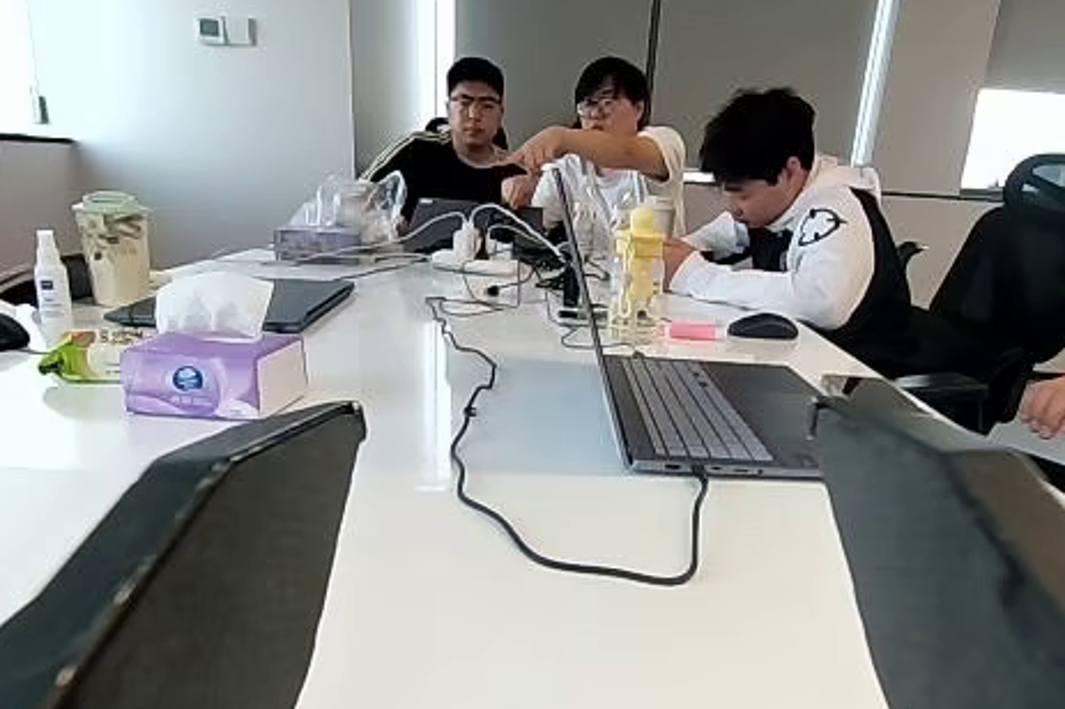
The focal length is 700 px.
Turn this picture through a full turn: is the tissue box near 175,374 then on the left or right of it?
left
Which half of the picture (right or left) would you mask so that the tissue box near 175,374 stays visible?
right
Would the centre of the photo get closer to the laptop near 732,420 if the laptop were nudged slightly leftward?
yes
